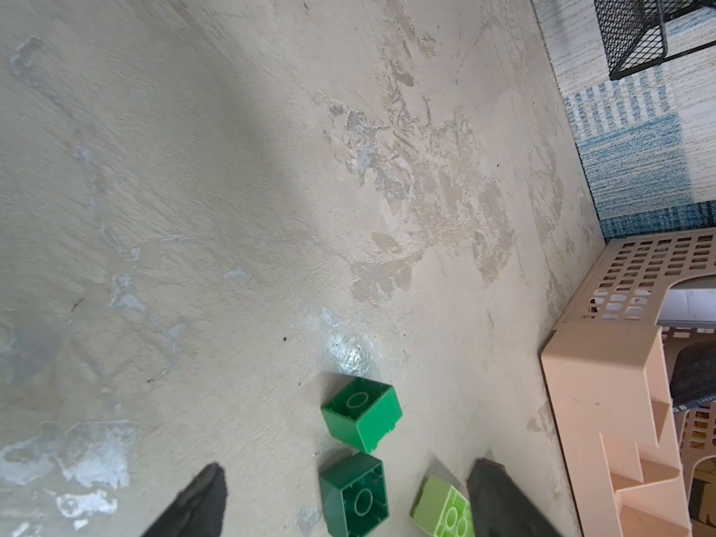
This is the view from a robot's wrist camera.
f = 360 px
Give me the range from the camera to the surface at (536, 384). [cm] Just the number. 37.2
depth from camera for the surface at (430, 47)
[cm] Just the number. 28.6
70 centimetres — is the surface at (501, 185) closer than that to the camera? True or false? true
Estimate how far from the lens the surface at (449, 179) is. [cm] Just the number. 29.3
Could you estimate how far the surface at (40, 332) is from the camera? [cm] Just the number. 12.7
